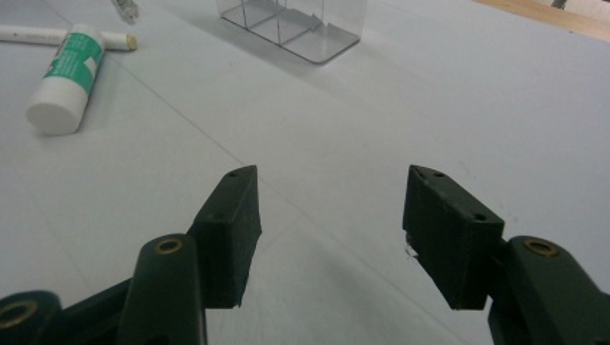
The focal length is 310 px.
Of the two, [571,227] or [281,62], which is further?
[281,62]

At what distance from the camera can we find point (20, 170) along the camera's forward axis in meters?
0.18

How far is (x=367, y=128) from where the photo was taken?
7.82 inches

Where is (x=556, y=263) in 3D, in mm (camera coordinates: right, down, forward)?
(50, 18, 61)

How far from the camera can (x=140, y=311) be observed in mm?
50

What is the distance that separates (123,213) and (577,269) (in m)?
0.18

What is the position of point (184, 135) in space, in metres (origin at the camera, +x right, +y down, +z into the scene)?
(-0.074, -0.023, 0.195)

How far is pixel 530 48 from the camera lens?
0.26 metres

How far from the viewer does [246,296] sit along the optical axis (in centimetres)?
13.4

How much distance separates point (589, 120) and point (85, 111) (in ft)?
1.10

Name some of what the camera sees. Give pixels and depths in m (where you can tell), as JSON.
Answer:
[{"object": "clear divided box", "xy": [295, 25]}, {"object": "white-and-green glue stick", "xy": [65, 79], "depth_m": 0.192}]

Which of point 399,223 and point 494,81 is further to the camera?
point 494,81

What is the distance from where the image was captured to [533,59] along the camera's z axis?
249 millimetres

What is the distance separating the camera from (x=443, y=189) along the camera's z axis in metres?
0.08

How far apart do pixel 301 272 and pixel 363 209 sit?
0.150 ft

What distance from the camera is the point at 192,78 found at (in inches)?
9.12

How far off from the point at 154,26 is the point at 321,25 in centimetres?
16.4

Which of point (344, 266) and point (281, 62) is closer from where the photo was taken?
point (344, 266)
